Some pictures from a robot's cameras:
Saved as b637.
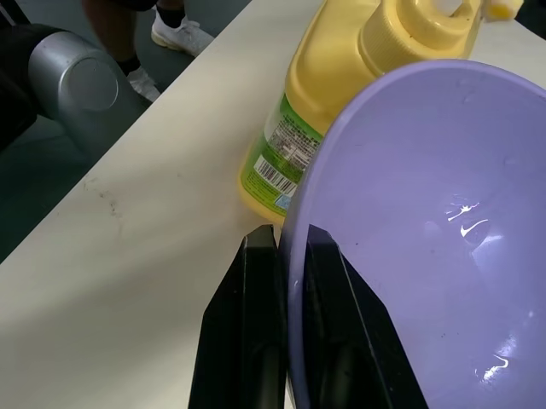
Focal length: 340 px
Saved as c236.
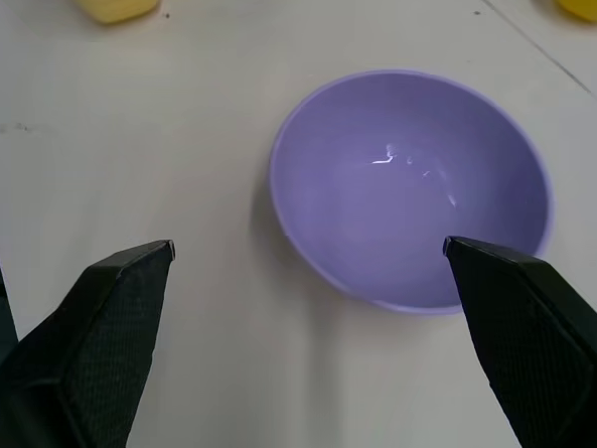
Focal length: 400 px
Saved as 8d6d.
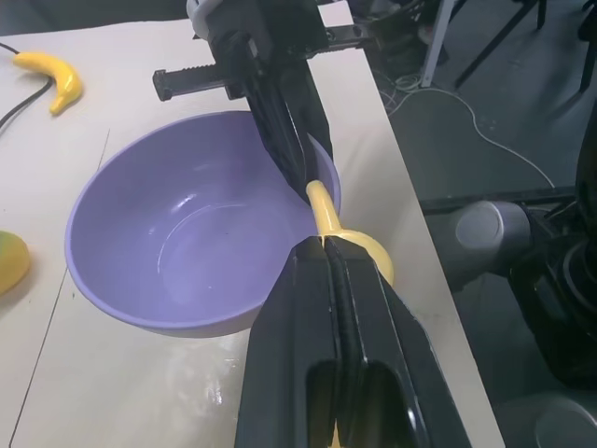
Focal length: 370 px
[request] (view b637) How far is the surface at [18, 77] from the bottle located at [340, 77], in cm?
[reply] ~32.8 cm
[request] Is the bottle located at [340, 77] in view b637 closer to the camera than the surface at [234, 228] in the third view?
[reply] yes
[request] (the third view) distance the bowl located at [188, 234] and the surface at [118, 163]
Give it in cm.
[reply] ~5.3 cm
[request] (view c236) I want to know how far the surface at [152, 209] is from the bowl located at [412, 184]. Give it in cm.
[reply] ~15.3 cm
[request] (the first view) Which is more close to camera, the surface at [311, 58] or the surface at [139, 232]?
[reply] the surface at [311, 58]
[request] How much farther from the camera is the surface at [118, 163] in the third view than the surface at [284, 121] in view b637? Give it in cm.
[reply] 3.5 cm
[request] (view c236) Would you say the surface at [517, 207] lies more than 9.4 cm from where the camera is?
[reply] yes
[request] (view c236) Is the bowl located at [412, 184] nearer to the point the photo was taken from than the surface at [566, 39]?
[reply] yes
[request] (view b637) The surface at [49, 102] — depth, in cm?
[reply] ~32.7 cm
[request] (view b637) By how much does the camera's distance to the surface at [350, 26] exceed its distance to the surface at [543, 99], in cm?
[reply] ~2.7 cm
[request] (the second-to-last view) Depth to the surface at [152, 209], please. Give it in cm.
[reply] ~23.1 cm
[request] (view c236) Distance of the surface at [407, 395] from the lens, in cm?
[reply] ~18.8 cm
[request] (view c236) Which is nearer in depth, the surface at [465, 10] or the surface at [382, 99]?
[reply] the surface at [382, 99]
